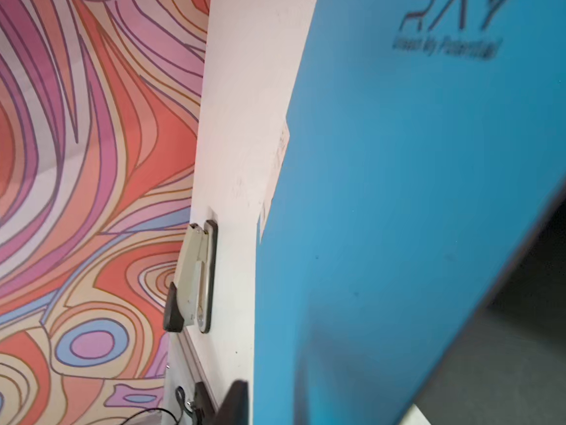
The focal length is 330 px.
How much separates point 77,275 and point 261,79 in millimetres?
476

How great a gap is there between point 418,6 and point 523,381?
14.1cm

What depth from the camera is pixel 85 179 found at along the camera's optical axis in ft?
1.791

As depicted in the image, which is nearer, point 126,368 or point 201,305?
point 201,305

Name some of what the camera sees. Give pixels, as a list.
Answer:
- blue cover [390, 201]

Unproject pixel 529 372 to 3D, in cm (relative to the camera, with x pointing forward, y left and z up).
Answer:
(13.4, -10.0, -6.1)

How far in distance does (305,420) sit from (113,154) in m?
0.565

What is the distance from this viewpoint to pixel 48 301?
57.1 cm

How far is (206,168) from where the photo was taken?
1.656 feet

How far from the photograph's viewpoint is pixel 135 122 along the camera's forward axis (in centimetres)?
55.5

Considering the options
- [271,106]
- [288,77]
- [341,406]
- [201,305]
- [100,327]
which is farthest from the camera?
[100,327]

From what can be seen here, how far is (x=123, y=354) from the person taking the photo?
0.665 meters

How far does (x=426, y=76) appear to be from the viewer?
70 millimetres

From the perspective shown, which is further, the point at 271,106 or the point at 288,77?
the point at 271,106

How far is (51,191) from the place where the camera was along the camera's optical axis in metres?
0.529

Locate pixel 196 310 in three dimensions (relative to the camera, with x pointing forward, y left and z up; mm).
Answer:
(484, 127, -134)

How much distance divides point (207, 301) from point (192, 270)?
48 mm

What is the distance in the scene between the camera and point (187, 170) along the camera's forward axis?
619 mm
